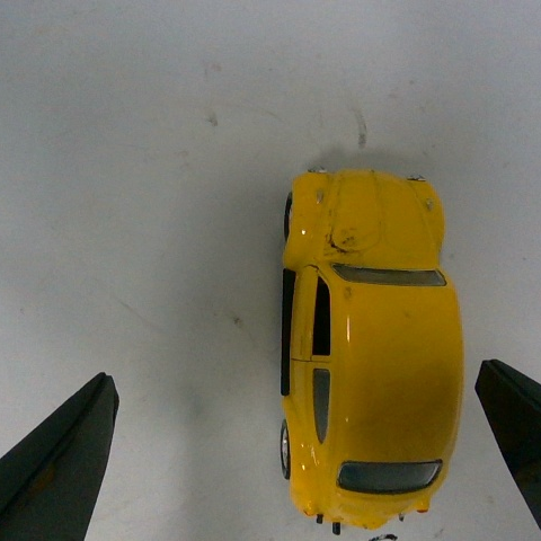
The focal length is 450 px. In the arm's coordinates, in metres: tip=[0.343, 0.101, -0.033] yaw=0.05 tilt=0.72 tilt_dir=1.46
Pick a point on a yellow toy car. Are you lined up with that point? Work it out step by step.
Yellow toy car: at (372, 352)
Going straight down, the gripper lands at: (249, 371)
Offset right in the picture ≈ 0.018 m
Offset up in the picture ≈ 0.006 m
Picture right, in the arm's axes = (cos(yaw), sin(yaw)) = (cos(0.05), sin(0.05)) = (0.999, 0.050)
Picture up, in the arm's axes = (-sin(yaw), cos(yaw)) = (-0.050, 0.999)
Move = offset right × picture right + offset up × picture up = 0.018 × (0.999, 0.050) + 0.006 × (-0.050, 0.999) = (0.018, 0.007) m
Target = tip + move = (0.343, 0.101) + (0.018, 0.007) = (0.361, 0.108) m
Length of the move = √(0.018² + 0.007²) = 0.019 m
Lined up (within 0.02 m)? 0.019 < 0.02, so yes
